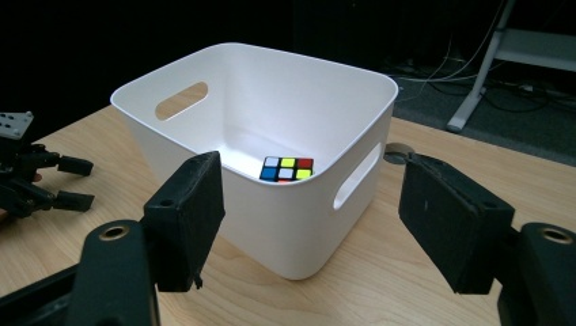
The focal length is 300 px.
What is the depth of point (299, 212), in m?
0.206
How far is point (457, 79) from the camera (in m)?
1.749
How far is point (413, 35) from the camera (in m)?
1.828
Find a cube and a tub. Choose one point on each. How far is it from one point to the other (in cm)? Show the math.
Cube: pixel (285, 169), depth ≈ 32.2 cm
Tub: pixel (299, 224), depth ≈ 21.6 cm
Gap across the image ≈ 4.0 cm
Depth gap = 32.2 - 21.6 = 10.6 cm
Straight-line distance = √(gap across the image² + depth gap²) = √(4.0² + 10.6²) = 11.3 cm
